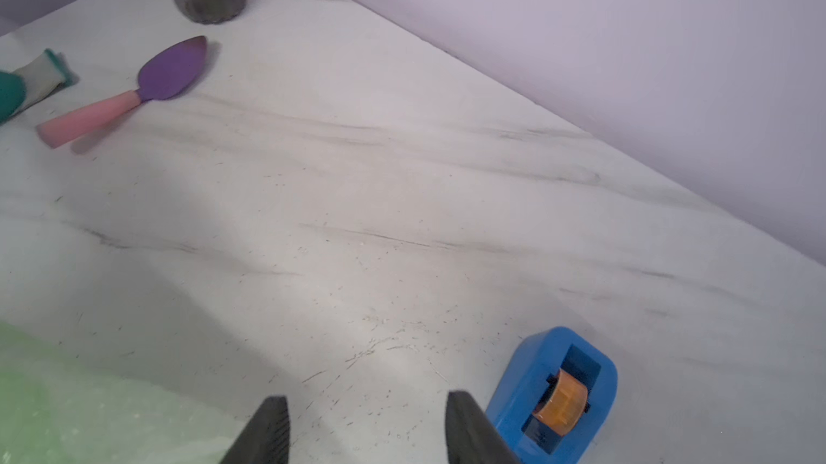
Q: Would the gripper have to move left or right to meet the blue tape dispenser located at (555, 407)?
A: Right.
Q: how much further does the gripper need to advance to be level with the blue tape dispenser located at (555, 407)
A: 98 mm.
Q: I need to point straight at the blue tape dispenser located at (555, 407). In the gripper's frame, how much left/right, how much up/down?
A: 124 mm right, 129 mm down.
